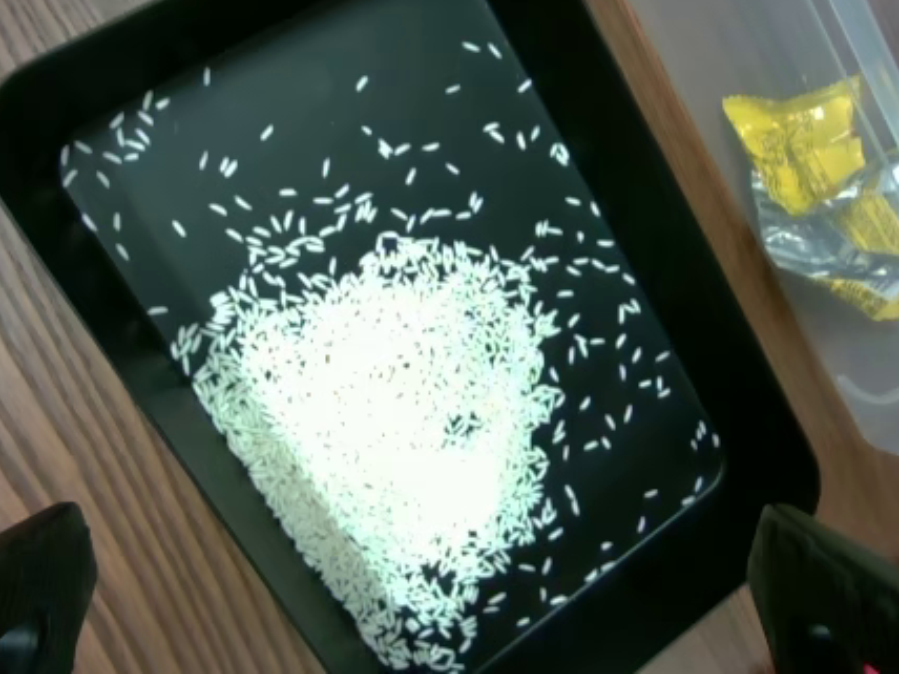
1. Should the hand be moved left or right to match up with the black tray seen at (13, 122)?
Left for the black tray seen at (13, 122).
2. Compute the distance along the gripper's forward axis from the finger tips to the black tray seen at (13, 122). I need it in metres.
The black tray seen at (13, 122) is 0.127 metres ahead.
